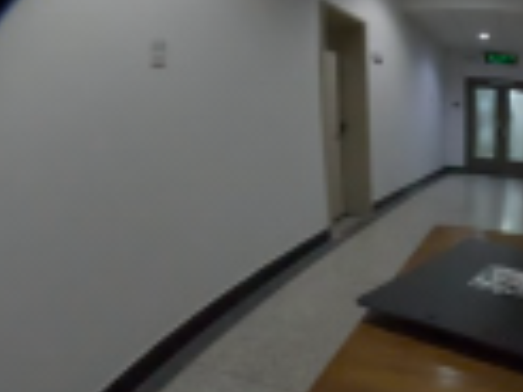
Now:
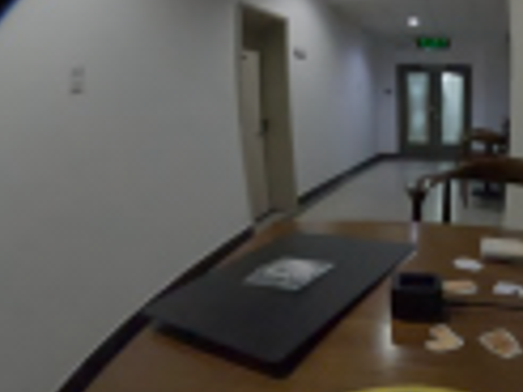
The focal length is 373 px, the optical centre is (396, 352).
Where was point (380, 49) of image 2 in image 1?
[450, 60]
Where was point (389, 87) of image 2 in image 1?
[457, 100]
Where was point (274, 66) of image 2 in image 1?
[352, 68]
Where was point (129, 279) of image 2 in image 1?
[206, 269]
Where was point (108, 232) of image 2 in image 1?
[187, 218]
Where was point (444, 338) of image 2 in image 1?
out of view
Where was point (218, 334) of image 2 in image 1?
[495, 339]
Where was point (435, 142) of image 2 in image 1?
[502, 159]
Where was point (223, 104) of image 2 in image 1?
[306, 102]
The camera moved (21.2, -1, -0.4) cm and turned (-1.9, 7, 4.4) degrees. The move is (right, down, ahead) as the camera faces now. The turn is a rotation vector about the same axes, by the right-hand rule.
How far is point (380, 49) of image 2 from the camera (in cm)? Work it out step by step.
In image 1: (450, 60)
Lens distortion: too large to triangulate
Estimated depth: about 498.1 cm
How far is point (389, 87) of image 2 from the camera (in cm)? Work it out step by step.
In image 1: (457, 100)
Lens distortion: too large to triangulate
Estimated depth: about 544.5 cm
